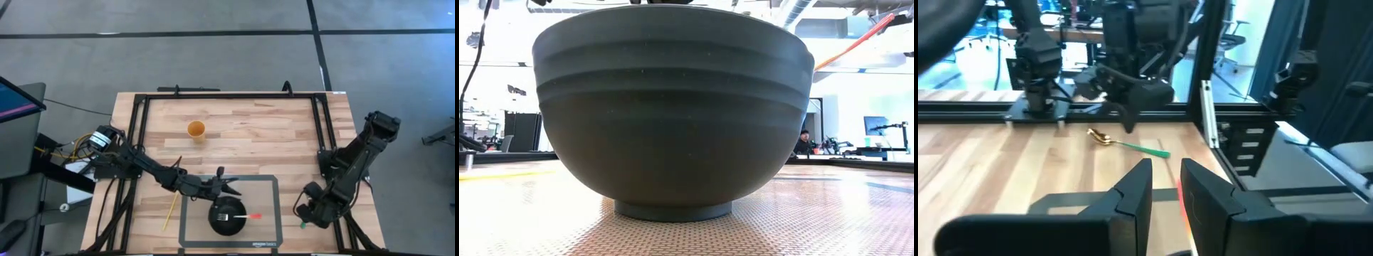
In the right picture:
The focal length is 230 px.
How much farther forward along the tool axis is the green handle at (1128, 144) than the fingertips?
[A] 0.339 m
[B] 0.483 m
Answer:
[A] 0.339 m
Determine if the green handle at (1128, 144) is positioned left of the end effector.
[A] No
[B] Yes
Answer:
[B] Yes
